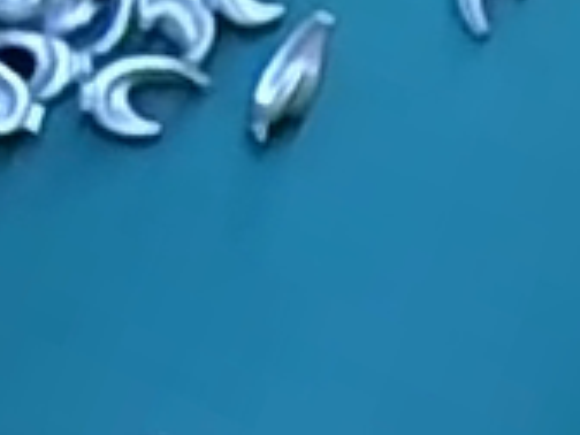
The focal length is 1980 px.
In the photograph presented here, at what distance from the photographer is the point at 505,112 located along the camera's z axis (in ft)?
1.042

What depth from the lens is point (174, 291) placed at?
303mm

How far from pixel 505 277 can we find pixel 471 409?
0.073 ft

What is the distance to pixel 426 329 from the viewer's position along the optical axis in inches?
11.92

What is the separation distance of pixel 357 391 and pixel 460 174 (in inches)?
1.56

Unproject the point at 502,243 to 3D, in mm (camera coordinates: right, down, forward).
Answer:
(33, 4, 309)

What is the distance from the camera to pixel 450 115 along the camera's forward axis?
317 mm

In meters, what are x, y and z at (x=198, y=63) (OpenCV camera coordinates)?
(-0.015, -0.024, 0.314)

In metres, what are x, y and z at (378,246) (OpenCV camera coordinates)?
(0.014, 0.005, 0.308)

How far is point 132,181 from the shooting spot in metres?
0.309

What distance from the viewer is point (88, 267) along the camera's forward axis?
0.998ft

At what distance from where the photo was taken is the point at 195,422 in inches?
11.61

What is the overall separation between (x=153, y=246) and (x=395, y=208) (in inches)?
1.50

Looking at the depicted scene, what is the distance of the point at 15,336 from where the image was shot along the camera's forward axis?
0.984ft

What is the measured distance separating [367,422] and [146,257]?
0.043 metres

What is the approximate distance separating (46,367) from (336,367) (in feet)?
0.144

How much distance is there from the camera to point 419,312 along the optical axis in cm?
30.4
